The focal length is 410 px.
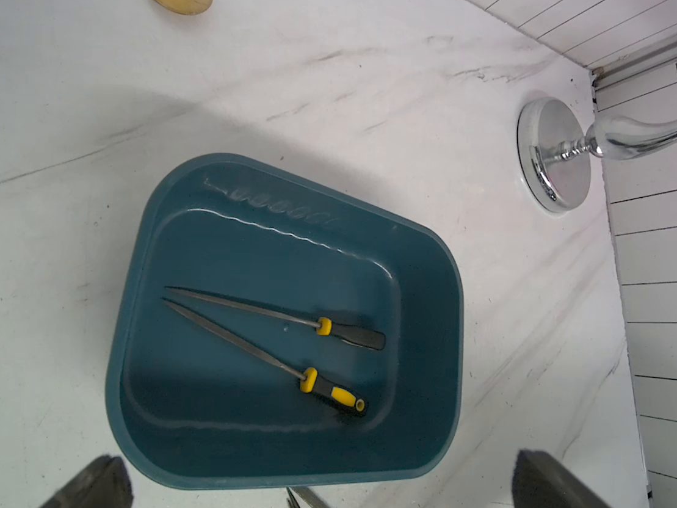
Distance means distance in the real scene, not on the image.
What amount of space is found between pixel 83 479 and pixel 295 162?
0.933 ft

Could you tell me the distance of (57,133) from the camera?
0.233 m

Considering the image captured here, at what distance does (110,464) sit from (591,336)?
0.664 m

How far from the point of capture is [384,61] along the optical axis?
41.7 centimetres

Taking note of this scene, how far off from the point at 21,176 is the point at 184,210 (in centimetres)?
9.3

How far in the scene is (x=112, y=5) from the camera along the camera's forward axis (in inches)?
10.24

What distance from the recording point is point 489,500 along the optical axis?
438 mm

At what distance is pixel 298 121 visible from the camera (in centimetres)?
34.4

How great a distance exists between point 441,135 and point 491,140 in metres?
0.094

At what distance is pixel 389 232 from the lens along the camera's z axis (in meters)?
0.330

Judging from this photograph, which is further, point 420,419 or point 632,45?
point 632,45

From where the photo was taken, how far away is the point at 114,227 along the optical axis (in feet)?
0.813

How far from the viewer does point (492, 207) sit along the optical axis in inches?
19.83

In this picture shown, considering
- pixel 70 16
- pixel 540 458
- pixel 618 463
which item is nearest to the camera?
pixel 540 458

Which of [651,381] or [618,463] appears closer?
[618,463]

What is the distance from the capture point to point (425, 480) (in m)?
0.387

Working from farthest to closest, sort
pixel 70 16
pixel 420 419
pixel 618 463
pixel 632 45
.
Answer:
1. pixel 632 45
2. pixel 618 463
3. pixel 420 419
4. pixel 70 16

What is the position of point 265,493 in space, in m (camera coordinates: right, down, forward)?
(-0.052, 0.156, 0.292)

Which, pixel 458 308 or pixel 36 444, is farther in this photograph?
pixel 458 308

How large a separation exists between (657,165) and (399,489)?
65.0 cm

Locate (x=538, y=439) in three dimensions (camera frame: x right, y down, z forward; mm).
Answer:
(229, 200, 504)

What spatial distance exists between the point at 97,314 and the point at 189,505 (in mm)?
127

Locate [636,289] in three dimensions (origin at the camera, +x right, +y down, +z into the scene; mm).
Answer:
(487, 53, 720)
